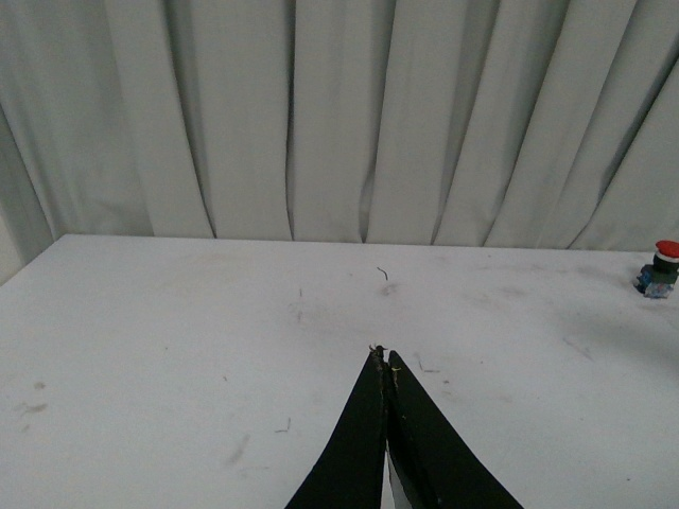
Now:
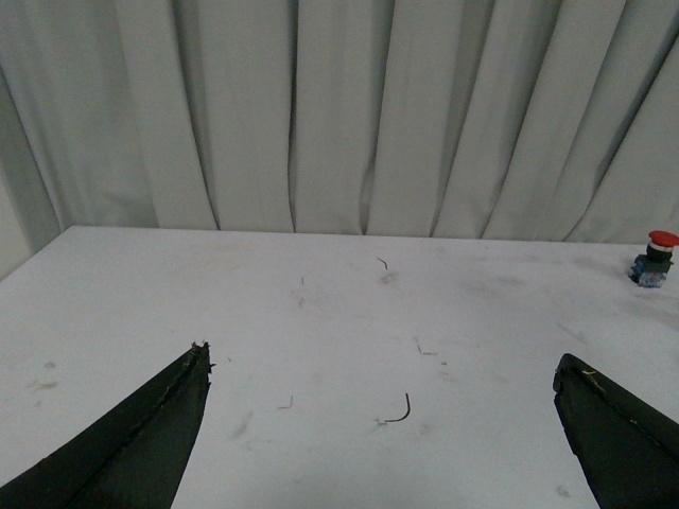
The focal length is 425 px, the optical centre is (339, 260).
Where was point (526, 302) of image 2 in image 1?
[530, 315]
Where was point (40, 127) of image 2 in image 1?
[30, 134]
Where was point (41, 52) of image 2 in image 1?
[29, 57]
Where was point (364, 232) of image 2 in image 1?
[364, 240]
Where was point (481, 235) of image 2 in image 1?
[483, 243]
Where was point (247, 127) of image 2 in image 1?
[243, 134]
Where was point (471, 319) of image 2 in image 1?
[474, 333]
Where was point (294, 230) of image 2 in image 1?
[292, 238]
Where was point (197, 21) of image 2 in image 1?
[191, 25]
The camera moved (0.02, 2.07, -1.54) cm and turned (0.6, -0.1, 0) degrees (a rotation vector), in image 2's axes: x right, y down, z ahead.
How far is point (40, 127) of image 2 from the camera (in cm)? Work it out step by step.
Match in image 1: (30, 134)
Lens distortion: small
With the camera's turn undone = (30, 134) rotated by (-0.6, 0.1, 0) degrees = (32, 139)
Parallax in y = 139 - 127 = 12 px
Pixels from centre = 139 - 260 = -121 px
Depth = (focal length * move down - pixels from centre * move ahead) / parallax = (425 * 2.07 - (-121) * (-1.54)) / 12 = (879.75 - 186.34) / 12 = 693.41 / 12 = 57.8 cm
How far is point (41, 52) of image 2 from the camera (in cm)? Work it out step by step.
Match in image 1: (29, 57)
Lens distortion: small
With the camera's turn undone = (29, 57) rotated by (-0.6, 0.1, 0) degrees = (32, 63)
Parallax in y = 63 - 52 = 11 px
Pixels from centre = 63 - 260 = -197 px
Depth = (focal length * move down - pixels from centre * move ahead) / parallax = (425 * 2.07 - (-197) * (-1.54)) / 11 = (879.75 - 303.38) / 11 = 576.37 / 11 = 52.4 cm
